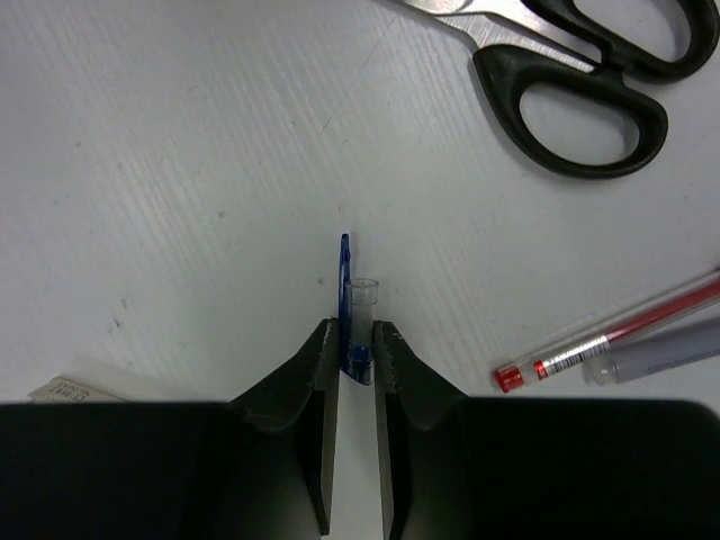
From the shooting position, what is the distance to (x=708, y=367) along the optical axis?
0.502 ft

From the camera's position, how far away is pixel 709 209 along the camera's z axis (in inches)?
5.61

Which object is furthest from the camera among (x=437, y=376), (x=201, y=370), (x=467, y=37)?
(x=201, y=370)

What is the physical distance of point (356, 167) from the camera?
0.142 meters

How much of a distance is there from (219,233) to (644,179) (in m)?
0.139

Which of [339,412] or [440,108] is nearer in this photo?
[440,108]

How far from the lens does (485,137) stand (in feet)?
0.457

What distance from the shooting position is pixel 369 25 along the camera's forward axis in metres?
0.134

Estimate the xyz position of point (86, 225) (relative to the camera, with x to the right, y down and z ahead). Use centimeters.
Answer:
(-9.0, -1.4, 14.7)

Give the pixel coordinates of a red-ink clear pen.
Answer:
(613, 338)

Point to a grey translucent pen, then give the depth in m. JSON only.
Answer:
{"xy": [664, 351], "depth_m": 0.147}

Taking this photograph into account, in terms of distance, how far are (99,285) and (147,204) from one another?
3.4 cm

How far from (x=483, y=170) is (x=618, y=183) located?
4.4 cm

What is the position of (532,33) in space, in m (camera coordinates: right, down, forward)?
(0.052, -0.069, 0.130)

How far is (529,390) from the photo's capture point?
156 millimetres

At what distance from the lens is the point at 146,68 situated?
137 mm

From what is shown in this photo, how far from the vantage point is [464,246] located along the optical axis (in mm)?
146

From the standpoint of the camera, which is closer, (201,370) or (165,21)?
(165,21)

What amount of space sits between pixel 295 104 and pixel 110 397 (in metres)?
0.120
